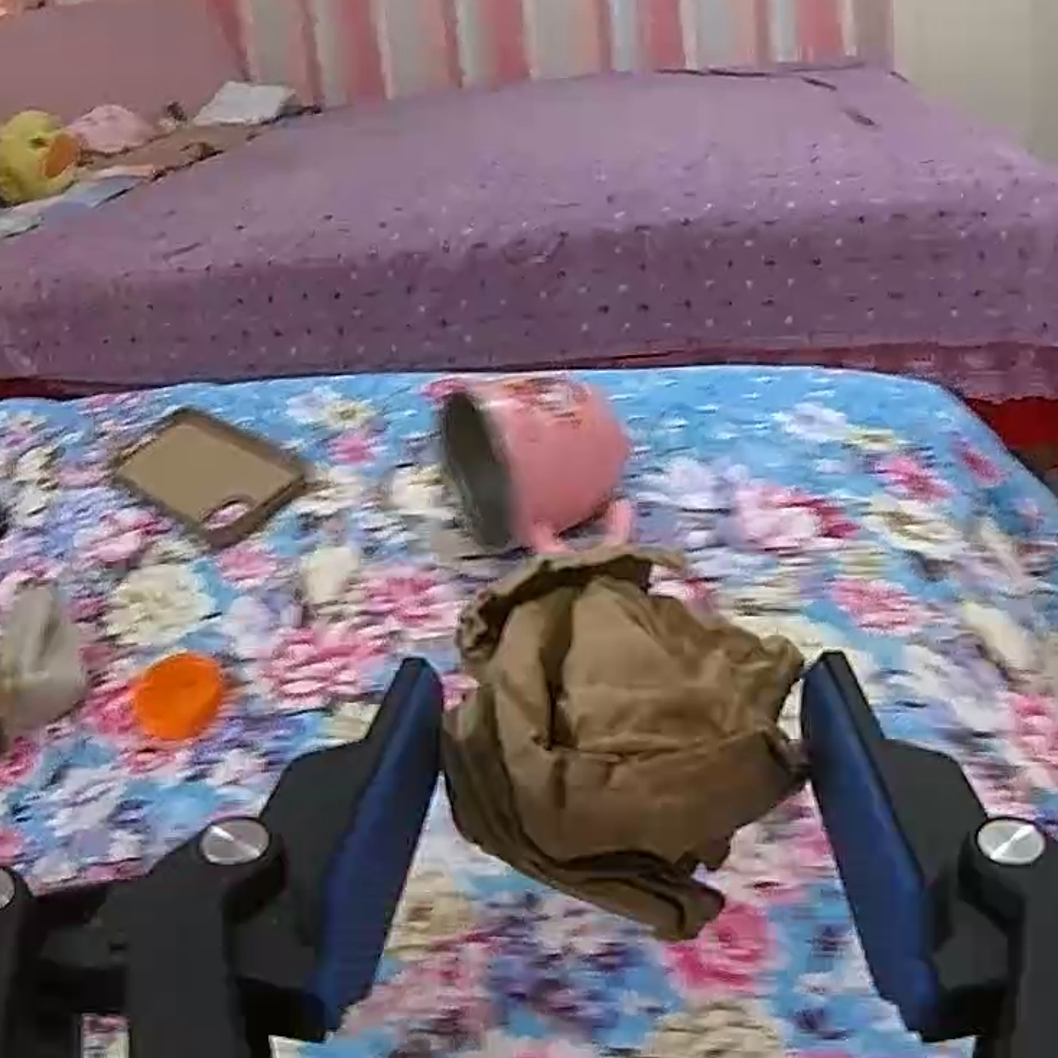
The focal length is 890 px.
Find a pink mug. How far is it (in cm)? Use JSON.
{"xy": [539, 452], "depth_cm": 37.5}
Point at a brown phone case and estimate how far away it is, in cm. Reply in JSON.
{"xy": [210, 472], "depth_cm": 47.6}
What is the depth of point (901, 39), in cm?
206.1
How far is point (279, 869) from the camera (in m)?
0.071
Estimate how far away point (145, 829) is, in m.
0.265
